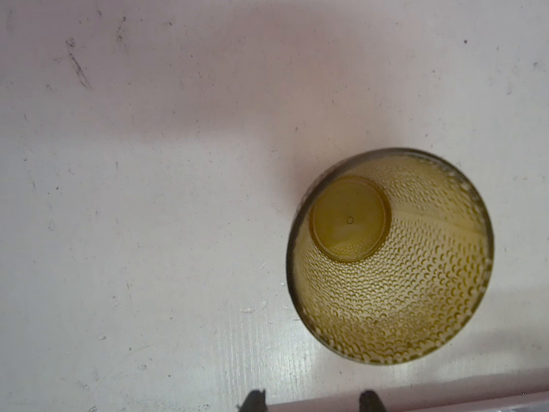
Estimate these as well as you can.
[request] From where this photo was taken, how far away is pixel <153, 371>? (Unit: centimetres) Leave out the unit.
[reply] 20.1
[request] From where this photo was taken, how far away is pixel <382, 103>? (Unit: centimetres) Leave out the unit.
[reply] 17.3
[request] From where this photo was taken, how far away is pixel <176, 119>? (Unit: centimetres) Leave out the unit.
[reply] 17.9
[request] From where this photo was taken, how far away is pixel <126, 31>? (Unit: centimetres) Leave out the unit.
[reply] 17.4
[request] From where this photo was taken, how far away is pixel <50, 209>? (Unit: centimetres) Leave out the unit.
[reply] 18.8
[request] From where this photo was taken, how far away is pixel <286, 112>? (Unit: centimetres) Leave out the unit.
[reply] 17.6
